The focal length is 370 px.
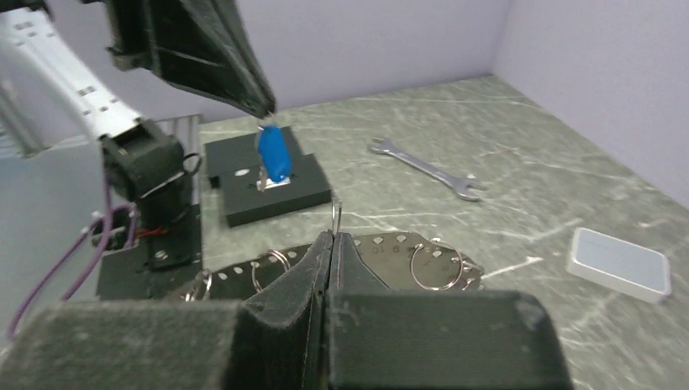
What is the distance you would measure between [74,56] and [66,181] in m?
0.260

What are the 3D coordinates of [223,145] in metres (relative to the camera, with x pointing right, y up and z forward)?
(-0.212, 0.087, 0.646)

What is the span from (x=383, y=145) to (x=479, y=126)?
0.208 meters

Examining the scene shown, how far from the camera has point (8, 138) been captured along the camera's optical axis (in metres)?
0.660

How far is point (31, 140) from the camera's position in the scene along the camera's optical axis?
0.672 metres

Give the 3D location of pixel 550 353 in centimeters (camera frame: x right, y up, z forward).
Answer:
(1.7, -1.3, 3.0)

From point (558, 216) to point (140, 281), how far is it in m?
0.585

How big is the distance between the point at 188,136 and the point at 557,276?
0.662 meters

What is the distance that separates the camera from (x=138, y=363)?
0.030 meters

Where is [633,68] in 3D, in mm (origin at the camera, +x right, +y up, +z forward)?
(468, 205, 576)

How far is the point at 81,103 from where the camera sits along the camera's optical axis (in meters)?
0.429

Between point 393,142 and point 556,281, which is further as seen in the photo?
point 393,142

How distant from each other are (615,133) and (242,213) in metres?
0.645

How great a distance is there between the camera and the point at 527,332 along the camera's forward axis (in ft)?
0.102

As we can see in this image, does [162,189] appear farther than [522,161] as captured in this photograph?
No

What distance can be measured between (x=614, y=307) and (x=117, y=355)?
532 millimetres

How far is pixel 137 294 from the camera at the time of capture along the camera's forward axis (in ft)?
1.469

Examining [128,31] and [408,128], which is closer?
[128,31]

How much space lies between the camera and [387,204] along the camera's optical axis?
561 millimetres

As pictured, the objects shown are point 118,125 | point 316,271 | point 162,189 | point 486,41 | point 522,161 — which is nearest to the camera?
point 316,271

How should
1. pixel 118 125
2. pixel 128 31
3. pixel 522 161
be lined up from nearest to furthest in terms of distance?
pixel 128 31
pixel 118 125
pixel 522 161

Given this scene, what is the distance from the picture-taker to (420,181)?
60.0 centimetres

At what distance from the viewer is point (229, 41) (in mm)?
217
